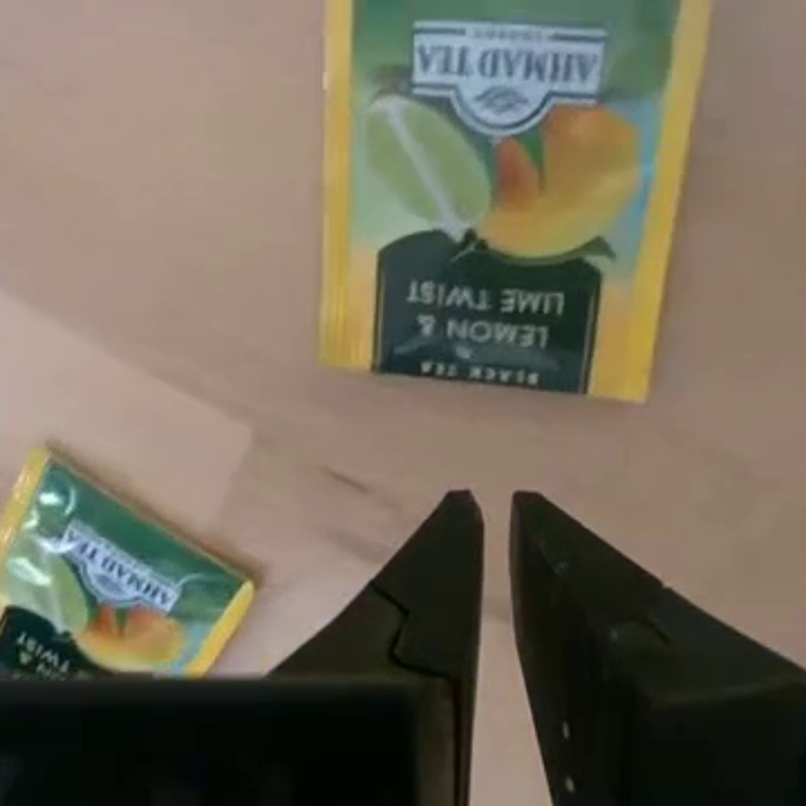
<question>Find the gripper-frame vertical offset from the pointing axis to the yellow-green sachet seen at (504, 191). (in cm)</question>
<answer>Up by 4.4 centimetres</answer>
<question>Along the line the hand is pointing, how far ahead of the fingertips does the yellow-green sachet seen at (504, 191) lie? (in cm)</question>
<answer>4.6 centimetres</answer>
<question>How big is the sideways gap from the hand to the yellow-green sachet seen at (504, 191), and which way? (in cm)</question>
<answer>Right by 0.3 centimetres</answer>
